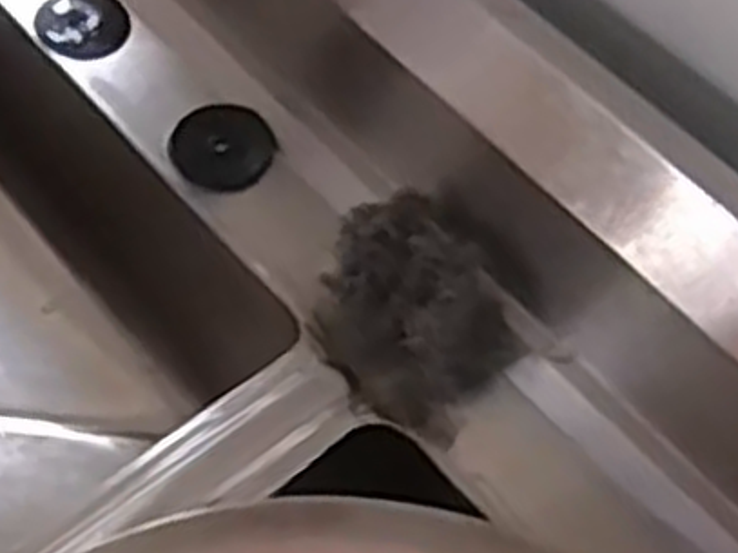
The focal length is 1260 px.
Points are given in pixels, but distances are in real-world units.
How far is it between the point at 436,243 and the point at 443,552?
5.55 inches

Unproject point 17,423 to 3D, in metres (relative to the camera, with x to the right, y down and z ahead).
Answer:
(-0.219, 0.091, 0.772)

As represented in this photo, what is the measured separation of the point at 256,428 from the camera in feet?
1.88

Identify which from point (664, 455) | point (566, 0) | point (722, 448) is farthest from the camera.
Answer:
point (722, 448)

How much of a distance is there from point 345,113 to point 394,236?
9.96 inches

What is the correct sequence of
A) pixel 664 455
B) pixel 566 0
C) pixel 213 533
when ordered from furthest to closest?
1. pixel 566 0
2. pixel 664 455
3. pixel 213 533

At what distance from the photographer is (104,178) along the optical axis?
0.93 meters

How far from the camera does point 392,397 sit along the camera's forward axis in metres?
0.59

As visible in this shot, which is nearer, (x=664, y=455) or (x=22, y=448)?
(x=664, y=455)

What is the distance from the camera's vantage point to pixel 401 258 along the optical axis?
0.58 m

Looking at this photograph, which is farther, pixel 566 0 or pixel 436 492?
pixel 566 0

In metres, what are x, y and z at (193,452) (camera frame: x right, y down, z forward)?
(-0.079, 0.079, 0.565)

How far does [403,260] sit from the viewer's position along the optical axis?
58.3cm

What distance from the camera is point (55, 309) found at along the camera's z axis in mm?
826

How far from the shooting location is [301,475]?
0.57 metres

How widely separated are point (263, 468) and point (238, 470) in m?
0.01

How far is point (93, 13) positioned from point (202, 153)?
12.6 cm

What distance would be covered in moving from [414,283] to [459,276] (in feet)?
0.07

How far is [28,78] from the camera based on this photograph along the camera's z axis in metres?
0.91

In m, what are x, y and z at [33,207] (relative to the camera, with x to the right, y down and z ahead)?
(-0.257, -0.053, 0.949)

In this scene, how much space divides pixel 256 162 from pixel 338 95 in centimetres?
17.9

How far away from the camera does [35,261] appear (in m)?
0.85

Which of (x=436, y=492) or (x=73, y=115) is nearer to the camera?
(x=436, y=492)
